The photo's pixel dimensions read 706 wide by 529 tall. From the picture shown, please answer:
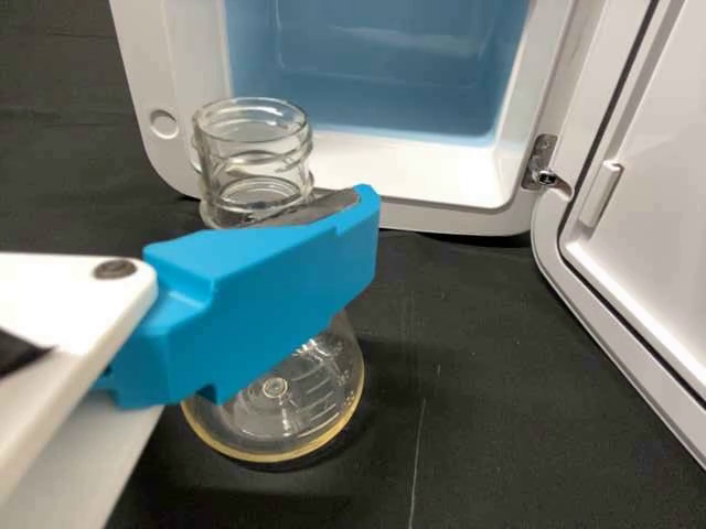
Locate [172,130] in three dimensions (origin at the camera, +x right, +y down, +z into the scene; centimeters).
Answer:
(-11.1, -8.5, 30.5)

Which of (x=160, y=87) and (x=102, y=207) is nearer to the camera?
(x=160, y=87)

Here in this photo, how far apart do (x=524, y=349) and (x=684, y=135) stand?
0.396 ft

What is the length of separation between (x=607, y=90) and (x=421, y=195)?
0.387ft

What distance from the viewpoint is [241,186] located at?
159 millimetres

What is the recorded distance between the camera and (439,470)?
201mm

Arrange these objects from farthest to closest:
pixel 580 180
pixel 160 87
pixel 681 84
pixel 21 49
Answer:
pixel 21 49 → pixel 160 87 → pixel 580 180 → pixel 681 84

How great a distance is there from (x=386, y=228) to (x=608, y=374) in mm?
157

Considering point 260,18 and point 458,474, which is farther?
point 260,18

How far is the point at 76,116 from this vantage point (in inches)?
17.70

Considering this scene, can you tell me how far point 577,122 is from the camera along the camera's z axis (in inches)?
9.78

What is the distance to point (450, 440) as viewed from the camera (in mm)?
212

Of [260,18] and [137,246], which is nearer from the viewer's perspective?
[137,246]

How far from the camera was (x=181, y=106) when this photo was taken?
29.7 cm

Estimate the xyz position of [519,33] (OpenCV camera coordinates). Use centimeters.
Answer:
(11.5, -15.7, 32.9)

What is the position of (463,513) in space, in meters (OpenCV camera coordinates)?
(0.045, 0.096, 0.188)

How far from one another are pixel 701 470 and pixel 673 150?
136mm

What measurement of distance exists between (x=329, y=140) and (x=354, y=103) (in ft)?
0.248

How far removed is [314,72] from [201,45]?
0.576 ft

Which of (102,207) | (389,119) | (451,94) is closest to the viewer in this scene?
(102,207)

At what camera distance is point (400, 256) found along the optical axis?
0.308 m

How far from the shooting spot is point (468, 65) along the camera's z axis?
1.481 feet

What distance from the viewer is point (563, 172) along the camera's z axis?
26.1 cm
